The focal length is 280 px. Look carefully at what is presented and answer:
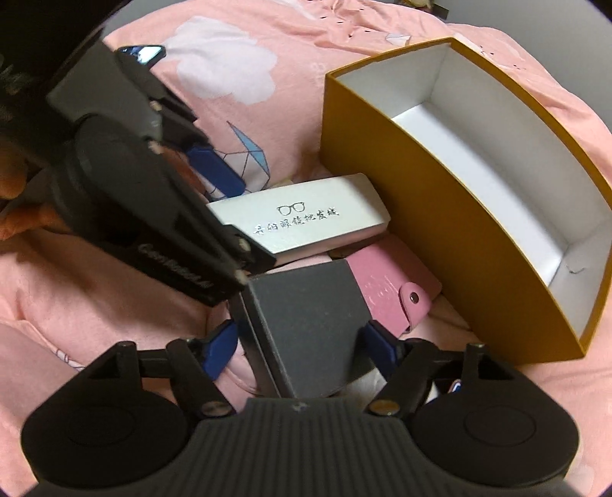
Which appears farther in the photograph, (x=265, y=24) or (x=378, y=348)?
(x=265, y=24)

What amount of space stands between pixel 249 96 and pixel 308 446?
0.236 meters

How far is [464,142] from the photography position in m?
0.298

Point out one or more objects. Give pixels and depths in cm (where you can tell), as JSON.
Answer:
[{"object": "orange box", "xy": [458, 214], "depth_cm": 17.3}, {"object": "phone", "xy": [141, 54]}, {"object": "dark grey box", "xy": [306, 325], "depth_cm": 12.8}, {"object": "pink wallet", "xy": [393, 283], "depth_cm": 21.3}]

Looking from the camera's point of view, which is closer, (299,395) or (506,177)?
(299,395)

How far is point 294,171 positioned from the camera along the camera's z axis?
0.836 feet

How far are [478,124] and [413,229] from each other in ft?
0.692

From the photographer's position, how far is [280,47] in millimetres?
222

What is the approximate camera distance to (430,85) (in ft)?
0.912

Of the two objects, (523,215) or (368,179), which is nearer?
(368,179)

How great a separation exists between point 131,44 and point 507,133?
0.439 metres

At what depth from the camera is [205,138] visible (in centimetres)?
16.0

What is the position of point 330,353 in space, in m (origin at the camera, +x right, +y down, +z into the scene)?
(0.013, 0.043, 0.127)

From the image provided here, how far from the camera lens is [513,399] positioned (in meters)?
0.050

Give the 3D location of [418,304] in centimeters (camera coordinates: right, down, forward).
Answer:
(9.1, 3.5, 20.8)

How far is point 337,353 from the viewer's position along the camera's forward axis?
128 millimetres

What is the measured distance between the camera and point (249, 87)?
0.203m

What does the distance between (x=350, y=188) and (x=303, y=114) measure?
3.20 inches
